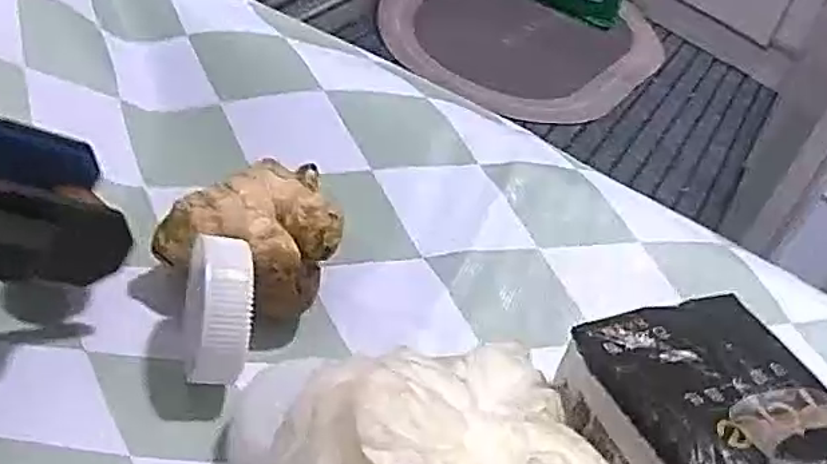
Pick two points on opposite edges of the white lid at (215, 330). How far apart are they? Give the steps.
Real size: about 3.0 cm
Opposite edges: (212, 386), (222, 236)
Size in pixels = sqrt((222 - 212)^2 + (386 - 236)^2) = 150 px
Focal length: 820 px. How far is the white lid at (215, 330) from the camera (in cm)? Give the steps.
Distance from the camera = focal length * real size / size in pixels = 820 * 3.0 / 150 = 16.4 cm
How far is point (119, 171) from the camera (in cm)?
20.5
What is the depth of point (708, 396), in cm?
16.0
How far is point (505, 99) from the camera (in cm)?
108.8
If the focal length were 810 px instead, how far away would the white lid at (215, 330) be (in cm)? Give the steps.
Distance from the camera = focal length * real size / size in pixels = 810 * 3.0 / 150 = 16.2 cm
